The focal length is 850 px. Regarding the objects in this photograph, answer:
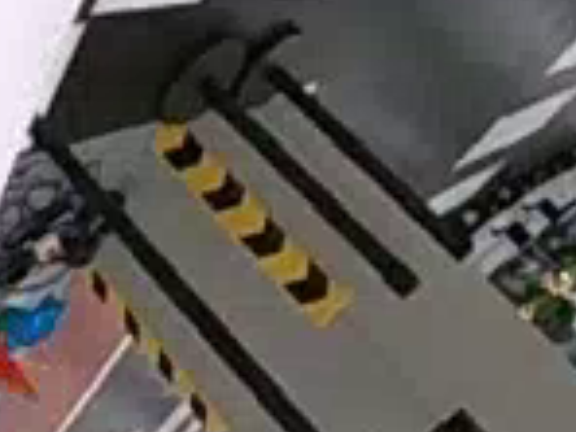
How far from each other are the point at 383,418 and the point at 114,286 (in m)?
1.01

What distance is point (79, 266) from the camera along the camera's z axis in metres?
2.86

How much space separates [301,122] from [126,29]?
122.9cm

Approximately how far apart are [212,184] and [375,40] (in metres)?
1.19

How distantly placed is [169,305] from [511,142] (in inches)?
220.59

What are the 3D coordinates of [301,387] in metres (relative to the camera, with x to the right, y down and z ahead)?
(0.034, 0.516, 2.587)

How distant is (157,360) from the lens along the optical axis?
2862mm

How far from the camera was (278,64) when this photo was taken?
290.4 centimetres

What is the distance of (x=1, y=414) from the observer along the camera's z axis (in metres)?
3.90

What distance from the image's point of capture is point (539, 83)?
664.0 cm

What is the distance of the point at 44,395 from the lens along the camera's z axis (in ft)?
12.44

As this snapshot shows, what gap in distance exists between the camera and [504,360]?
2.81 metres

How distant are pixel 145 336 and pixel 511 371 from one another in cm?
115.7

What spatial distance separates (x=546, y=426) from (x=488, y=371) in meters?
0.22

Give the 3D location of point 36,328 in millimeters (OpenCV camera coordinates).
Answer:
(-907, 406, 2955)

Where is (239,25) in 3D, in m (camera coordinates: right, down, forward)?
(-0.154, -0.555, 2.556)

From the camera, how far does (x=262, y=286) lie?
8.568 ft

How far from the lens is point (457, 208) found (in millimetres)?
8770
